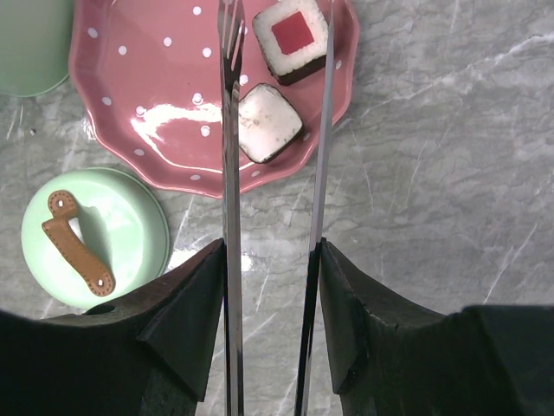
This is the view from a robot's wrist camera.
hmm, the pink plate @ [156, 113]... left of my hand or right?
Left, I think.
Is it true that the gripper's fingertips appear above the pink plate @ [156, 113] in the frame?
No.
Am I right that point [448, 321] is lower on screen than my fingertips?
Yes.
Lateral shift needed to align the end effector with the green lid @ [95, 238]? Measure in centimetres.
Roughly 12.9 centimetres left.
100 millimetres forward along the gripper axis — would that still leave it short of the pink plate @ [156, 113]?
yes
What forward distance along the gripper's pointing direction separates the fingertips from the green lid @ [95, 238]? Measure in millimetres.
54 millimetres from the fingertips.
